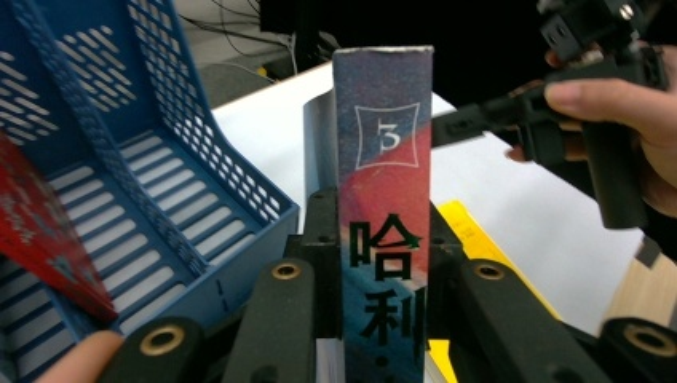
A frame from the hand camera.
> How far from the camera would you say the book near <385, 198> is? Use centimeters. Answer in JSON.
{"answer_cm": 7.0}
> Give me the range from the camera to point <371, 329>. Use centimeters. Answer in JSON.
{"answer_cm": 7.5}
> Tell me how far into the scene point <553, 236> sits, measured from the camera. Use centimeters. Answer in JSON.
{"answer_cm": 41.6}
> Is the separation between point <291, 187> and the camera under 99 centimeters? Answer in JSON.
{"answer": true}
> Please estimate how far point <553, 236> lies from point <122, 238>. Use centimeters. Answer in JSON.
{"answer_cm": 47.9}
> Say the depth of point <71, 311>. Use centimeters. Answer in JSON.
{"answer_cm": 22.6}
